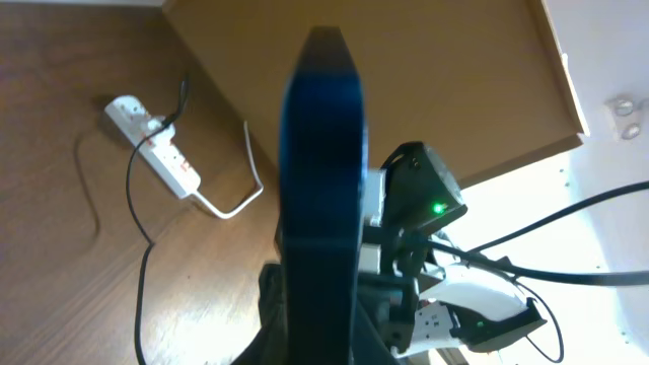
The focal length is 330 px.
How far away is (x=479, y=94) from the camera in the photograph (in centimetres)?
83.0

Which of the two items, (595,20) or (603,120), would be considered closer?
(595,20)

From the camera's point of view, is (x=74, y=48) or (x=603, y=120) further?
(x=603, y=120)

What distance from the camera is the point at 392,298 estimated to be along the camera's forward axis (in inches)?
8.10

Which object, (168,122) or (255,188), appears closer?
(168,122)

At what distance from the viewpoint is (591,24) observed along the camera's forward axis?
2066 mm

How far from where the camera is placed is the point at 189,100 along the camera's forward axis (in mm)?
794

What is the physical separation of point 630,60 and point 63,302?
9.906 feet

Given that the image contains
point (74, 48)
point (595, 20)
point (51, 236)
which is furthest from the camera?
point (595, 20)

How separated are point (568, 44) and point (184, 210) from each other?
102.01 inches

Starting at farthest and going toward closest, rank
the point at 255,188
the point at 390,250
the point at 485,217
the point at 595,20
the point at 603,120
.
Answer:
the point at 485,217, the point at 603,120, the point at 595,20, the point at 255,188, the point at 390,250

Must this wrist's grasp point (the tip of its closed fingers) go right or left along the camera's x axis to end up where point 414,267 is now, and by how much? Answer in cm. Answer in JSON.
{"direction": "right", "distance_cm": 7.5}

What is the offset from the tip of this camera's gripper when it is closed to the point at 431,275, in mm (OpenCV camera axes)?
(102, 54, 217)

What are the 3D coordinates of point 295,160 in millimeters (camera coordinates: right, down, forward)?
(-4, -3, 49)

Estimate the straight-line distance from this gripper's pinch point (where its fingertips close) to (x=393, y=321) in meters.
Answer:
0.14

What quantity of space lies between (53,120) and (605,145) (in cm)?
313.5

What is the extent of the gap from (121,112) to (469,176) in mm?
859

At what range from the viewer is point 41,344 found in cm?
35.5

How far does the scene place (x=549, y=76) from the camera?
30.99 inches

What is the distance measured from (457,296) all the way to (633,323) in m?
3.01

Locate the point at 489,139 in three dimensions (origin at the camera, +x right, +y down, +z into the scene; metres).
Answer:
(0.443, -0.117, 0.885)

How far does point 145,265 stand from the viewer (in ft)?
1.65

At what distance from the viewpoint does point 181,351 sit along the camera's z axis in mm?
488

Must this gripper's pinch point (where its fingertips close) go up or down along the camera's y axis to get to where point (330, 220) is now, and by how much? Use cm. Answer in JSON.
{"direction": "up", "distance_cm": 2.8}

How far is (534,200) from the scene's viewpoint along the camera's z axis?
8.874ft

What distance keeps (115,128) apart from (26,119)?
129 mm

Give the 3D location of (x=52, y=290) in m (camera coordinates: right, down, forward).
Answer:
(-0.322, 0.127, 0.385)
